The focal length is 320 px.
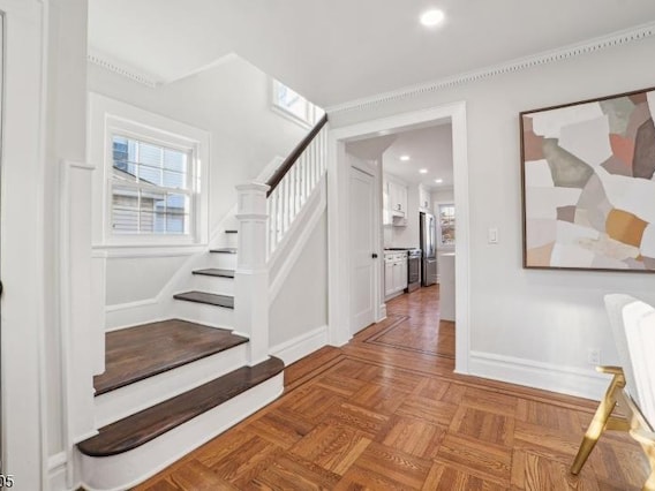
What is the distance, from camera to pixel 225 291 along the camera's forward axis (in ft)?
9.42

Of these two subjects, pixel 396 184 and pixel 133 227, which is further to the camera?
pixel 396 184

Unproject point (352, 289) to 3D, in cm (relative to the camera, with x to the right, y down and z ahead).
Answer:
(27, 50, 355)

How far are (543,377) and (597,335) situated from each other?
18.3 inches

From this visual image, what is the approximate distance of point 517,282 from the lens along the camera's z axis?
2473 millimetres

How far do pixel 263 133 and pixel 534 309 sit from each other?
3.50 meters

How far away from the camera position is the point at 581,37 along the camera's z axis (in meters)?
2.16

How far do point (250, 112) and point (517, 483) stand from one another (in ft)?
13.3

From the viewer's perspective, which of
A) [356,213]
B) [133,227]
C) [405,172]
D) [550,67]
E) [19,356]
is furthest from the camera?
[405,172]

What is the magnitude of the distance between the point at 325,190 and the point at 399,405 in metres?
2.09

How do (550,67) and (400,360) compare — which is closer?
(550,67)

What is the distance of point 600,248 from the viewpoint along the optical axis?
2179 mm

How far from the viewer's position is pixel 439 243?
8870mm

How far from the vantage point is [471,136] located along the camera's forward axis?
262 centimetres

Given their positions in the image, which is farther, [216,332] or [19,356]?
[216,332]

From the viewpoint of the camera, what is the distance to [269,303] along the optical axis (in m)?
2.54

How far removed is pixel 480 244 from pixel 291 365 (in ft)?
6.17

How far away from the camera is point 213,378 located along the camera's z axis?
6.66ft

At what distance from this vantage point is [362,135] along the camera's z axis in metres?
3.16

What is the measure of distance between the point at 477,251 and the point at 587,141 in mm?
1021

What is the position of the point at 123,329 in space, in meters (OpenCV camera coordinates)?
(-1.64, 0.67, 2.53)

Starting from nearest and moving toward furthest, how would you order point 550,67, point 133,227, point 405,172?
point 550,67
point 133,227
point 405,172

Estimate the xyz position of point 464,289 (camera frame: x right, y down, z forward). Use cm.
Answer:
(112, 36, 264)
